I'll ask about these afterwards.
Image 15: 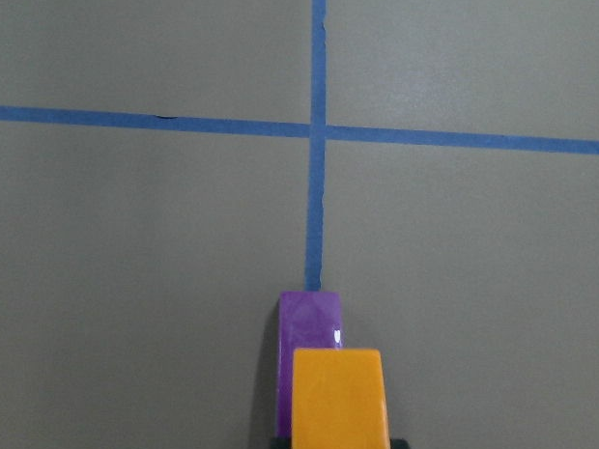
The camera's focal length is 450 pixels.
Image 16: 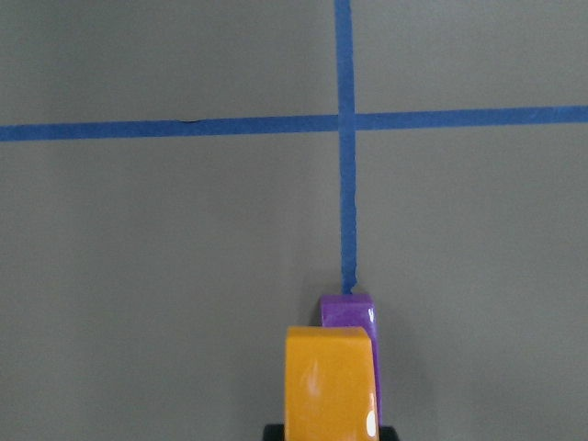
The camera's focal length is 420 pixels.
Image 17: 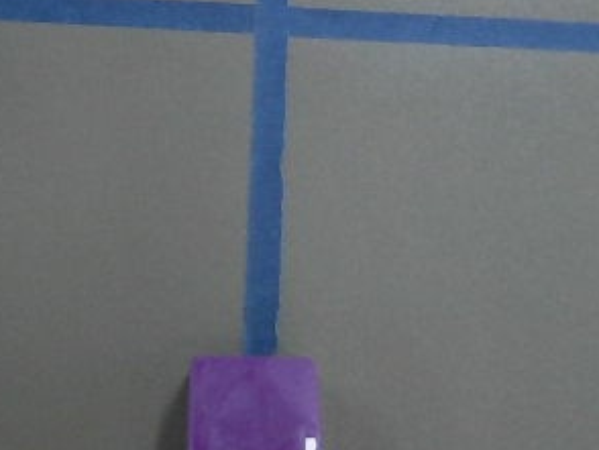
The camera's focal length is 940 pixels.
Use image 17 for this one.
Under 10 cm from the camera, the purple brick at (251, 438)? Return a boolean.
False
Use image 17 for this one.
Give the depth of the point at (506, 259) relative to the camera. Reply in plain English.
Around 27.1 cm.
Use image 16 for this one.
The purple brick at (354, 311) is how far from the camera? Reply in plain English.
Close to 24.8 cm.
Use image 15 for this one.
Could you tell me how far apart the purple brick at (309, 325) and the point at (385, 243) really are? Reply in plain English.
7.1 cm or so.
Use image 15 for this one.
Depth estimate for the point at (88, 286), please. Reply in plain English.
It's 24.9 cm away.
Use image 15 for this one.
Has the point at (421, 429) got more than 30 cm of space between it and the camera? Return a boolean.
False
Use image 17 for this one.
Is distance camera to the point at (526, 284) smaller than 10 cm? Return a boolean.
False
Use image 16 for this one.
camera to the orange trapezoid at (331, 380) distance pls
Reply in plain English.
Maybe 15.4 cm.
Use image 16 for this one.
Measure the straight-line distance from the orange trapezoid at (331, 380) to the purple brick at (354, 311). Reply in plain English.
9.6 cm
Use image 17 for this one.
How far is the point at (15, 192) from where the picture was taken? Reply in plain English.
Somewhere near 26.1 cm.
